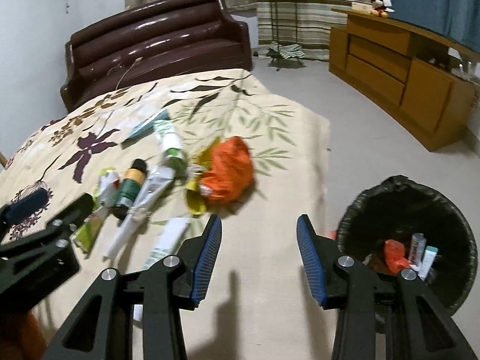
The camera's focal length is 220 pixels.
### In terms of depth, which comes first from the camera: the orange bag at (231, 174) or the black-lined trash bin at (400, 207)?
orange bag

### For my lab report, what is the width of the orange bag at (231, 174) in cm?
4.4

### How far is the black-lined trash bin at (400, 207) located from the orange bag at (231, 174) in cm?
30.9

